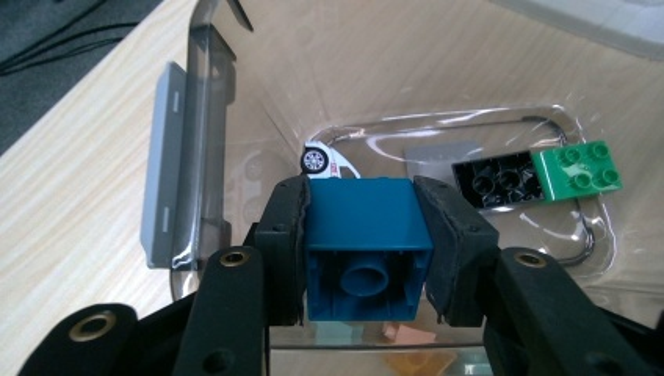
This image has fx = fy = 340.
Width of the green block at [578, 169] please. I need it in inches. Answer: Approximately 1.8 inches
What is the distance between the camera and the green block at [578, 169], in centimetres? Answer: Approximately 20.6 centimetres
